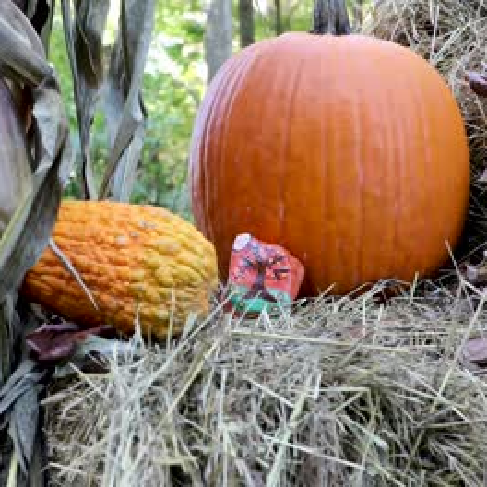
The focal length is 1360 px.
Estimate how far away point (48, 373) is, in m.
1.241
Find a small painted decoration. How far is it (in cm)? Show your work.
Pixel: (262, 275)
Edge pixels: (231, 257), (296, 296)
Span in pixels = sqrt((296 - 231)^2 + (296 - 257)^2) = 76 px
Actual span ≈ 8.1 cm
Depth = focal length * actual span / span in pixels = 1360 * 8.1 / 76 = 144.9 cm
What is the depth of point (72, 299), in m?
1.267
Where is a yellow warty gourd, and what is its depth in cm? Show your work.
Pixel: (126, 268)
Edge pixels: (39, 261), (216, 277)
Span in pixels = sqrt((216 - 39)^2 + (277 - 261)^2) = 178 px
Actual span ≈ 16.6 cm
Depth = focal length * actual span / span in pixels = 1360 * 16.6 / 178 = 126.8 cm
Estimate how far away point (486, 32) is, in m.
1.732
